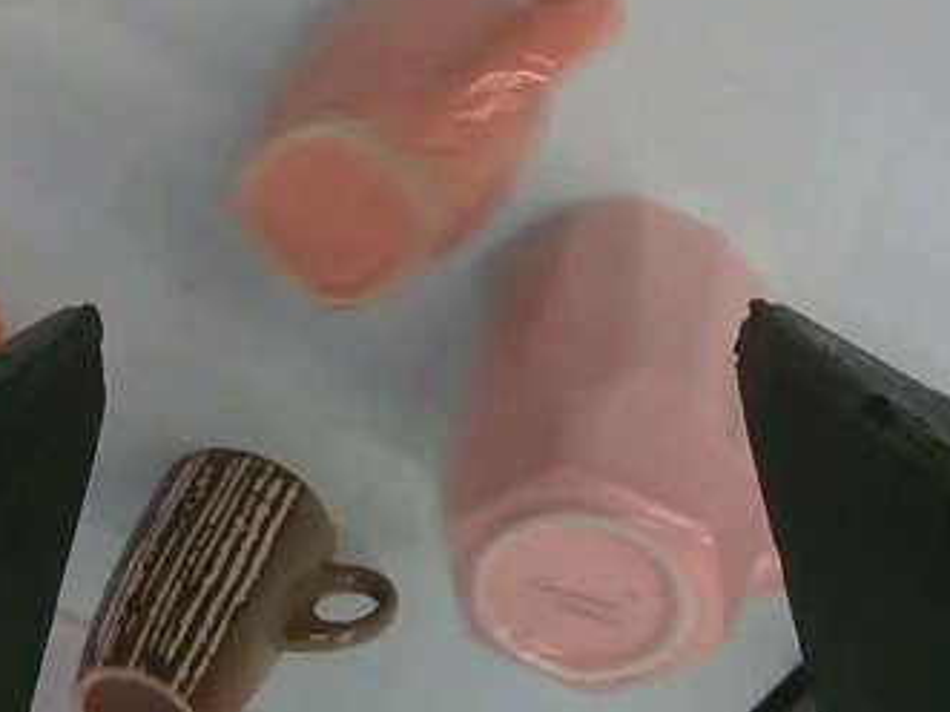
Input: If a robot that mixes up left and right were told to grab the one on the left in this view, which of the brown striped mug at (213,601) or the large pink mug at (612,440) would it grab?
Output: The large pink mug.
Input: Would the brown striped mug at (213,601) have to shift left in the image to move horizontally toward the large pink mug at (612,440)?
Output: No.
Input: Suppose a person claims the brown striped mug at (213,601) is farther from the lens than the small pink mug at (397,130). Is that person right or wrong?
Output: Right.
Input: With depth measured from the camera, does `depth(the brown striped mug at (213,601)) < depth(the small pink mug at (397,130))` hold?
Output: No.
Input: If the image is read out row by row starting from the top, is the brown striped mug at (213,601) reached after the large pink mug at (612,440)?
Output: Yes.
